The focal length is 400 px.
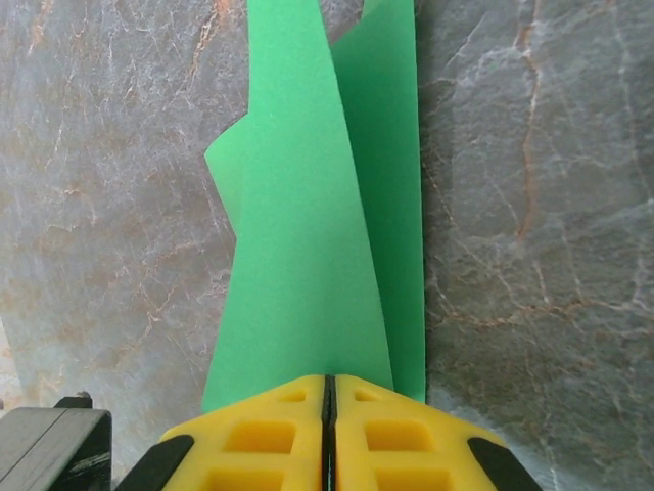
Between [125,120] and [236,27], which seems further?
[125,120]

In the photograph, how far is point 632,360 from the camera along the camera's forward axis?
0.227 feet

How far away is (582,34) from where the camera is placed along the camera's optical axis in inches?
2.49

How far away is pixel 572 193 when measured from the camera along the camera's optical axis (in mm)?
69

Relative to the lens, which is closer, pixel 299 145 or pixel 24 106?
pixel 299 145

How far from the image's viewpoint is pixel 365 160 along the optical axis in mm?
90

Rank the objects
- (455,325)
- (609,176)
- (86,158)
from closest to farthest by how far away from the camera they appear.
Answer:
(609,176) < (455,325) < (86,158)

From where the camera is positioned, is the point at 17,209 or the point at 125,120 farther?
the point at 17,209

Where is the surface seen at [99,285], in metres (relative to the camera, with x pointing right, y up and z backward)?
(-0.138, -0.026, -0.236)

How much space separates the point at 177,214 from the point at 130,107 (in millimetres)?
49

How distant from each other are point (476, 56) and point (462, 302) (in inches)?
1.95

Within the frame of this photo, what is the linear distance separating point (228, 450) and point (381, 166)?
6.2cm

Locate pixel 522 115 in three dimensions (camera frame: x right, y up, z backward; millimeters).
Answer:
(34, 23, -71)

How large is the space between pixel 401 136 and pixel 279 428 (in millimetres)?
62

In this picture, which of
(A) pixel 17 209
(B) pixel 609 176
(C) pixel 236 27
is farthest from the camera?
(A) pixel 17 209

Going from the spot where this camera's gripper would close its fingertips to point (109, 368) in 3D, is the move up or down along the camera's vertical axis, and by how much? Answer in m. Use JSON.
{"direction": "down", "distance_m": 0.048}

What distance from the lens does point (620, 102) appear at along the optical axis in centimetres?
6.2

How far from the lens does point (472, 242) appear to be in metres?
0.083

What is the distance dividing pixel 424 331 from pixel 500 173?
40 millimetres

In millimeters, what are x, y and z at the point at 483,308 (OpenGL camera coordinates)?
(32, -14, -84)

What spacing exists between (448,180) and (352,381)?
4.7 cm

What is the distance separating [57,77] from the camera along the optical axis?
8.10 inches

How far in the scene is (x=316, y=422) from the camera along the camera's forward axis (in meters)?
0.068

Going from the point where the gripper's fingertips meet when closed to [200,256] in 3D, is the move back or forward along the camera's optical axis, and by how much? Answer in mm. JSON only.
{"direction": "forward", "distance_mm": 60}

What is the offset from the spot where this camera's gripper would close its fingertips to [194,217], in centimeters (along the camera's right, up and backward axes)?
(-5.2, 4.5, -5.7)

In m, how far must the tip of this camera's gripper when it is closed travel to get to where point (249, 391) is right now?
0.027

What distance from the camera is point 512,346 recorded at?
0.082 metres
